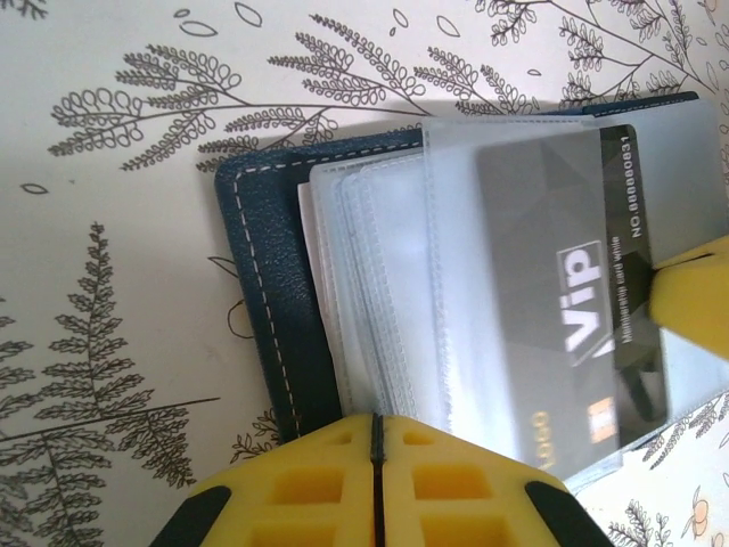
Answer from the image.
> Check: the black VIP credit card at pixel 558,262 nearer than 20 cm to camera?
yes
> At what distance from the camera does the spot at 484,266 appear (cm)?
approximately 9.8 cm
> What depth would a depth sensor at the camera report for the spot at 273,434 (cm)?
approximately 8.9 cm
